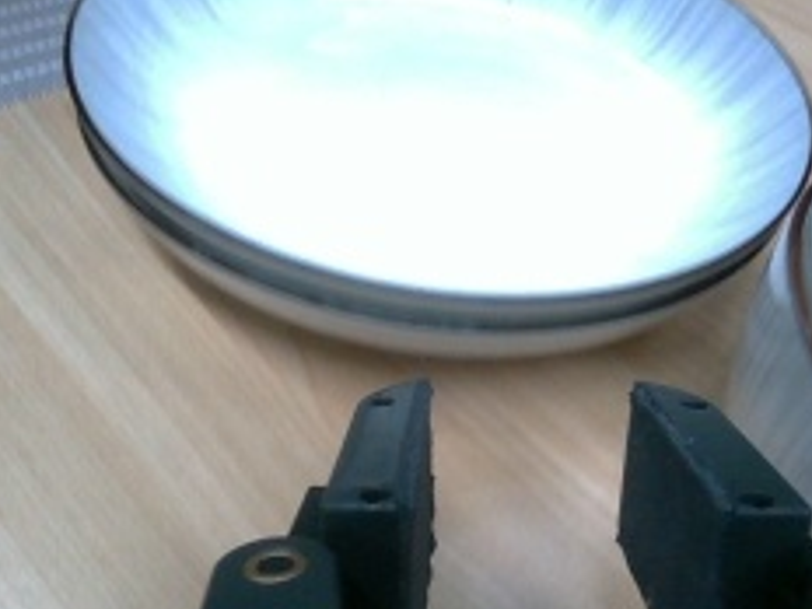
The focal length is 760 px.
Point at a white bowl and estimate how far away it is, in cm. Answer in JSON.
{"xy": [474, 173], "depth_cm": 20.9}
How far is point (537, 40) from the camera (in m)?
0.244
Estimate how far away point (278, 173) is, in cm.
19.6
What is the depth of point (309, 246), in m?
0.182
